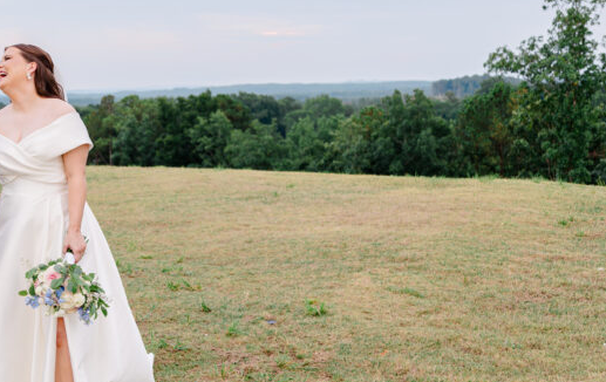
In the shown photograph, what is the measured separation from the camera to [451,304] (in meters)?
9.40

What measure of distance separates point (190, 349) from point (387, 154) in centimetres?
5677

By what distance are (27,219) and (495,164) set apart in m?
60.1

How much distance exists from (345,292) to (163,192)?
10992 millimetres

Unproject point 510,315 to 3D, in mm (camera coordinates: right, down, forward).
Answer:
(2254, 1359, 8978)

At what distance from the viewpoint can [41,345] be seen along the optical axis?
17.0 ft

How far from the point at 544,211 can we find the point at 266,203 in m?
5.92

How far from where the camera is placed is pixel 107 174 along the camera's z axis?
23999 mm

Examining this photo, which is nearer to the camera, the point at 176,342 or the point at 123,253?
the point at 176,342

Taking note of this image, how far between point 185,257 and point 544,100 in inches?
1178

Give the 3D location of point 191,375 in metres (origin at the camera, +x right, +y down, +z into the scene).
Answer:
(-0.95, 1.56, 6.64)

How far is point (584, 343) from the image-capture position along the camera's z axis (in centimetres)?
799

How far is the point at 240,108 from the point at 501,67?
4362 cm

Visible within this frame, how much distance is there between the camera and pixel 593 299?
9.69 metres

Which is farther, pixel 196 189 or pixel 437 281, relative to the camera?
pixel 196 189

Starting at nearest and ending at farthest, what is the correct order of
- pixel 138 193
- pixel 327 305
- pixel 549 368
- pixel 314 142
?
pixel 549 368 < pixel 327 305 < pixel 138 193 < pixel 314 142

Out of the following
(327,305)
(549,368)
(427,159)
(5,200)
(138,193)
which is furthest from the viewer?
(427,159)

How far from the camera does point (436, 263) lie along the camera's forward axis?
11.4 meters

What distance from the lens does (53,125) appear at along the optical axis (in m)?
4.99

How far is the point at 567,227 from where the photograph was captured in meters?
14.5

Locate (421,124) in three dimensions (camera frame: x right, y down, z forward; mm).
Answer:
(9500, -5433, 64507)

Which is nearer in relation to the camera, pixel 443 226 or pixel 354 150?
pixel 443 226

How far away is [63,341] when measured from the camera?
5143mm
